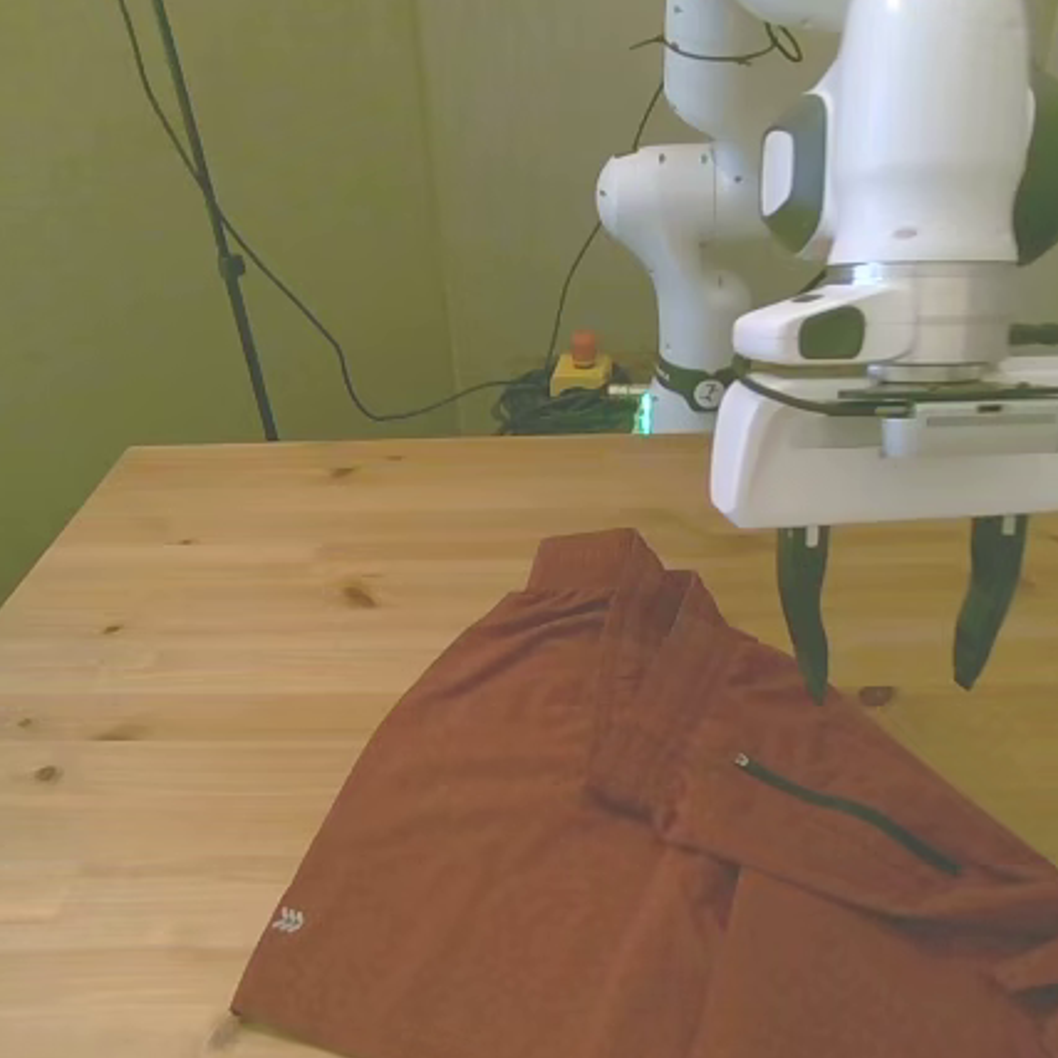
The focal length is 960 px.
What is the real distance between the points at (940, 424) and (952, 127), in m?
0.137
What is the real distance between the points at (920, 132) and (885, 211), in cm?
3.6
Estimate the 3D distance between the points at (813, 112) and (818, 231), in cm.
5.8
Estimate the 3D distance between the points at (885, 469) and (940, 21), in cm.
19.8
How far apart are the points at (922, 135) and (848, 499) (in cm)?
16.7
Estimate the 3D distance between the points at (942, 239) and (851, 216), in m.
0.050
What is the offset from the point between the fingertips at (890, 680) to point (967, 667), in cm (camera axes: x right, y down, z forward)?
4.0, -0.7, -0.3
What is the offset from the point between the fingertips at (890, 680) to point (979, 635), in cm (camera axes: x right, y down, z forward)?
4.3, -2.5, -1.1
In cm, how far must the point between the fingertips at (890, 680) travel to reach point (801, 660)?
5.1
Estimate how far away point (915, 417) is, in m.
0.470
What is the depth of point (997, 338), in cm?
44.0
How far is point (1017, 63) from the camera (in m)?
0.413
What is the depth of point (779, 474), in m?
0.464
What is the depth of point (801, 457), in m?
0.464
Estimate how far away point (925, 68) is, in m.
0.416
